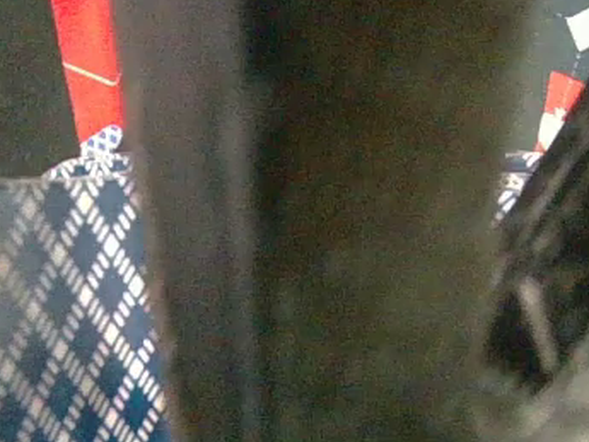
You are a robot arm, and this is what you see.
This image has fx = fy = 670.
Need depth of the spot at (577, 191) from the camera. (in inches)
1.4 in

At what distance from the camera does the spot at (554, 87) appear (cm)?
23.4 cm

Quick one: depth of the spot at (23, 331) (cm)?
4.8 cm

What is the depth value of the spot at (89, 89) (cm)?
21.2 cm

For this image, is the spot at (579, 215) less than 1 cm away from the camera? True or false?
false

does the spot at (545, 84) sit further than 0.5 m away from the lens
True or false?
false

